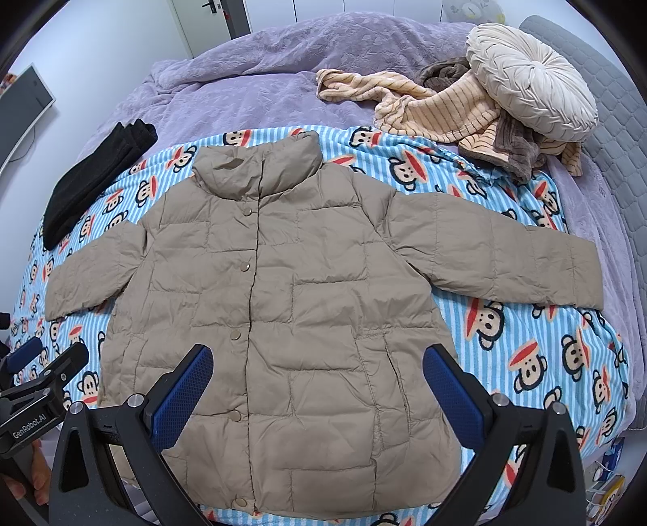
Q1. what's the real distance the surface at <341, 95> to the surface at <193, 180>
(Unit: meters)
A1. My estimate is 0.418 meters.

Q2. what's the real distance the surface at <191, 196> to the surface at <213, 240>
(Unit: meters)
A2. My estimate is 0.106 meters.

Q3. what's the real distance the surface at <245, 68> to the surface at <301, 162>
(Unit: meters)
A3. My estimate is 0.654 meters.

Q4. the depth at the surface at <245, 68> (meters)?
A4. Estimated at 0.638 meters.

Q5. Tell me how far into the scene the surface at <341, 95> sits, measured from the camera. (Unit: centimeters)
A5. The camera is 50.9 centimeters from the surface at <341, 95>.

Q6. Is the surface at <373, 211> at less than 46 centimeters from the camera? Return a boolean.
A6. true

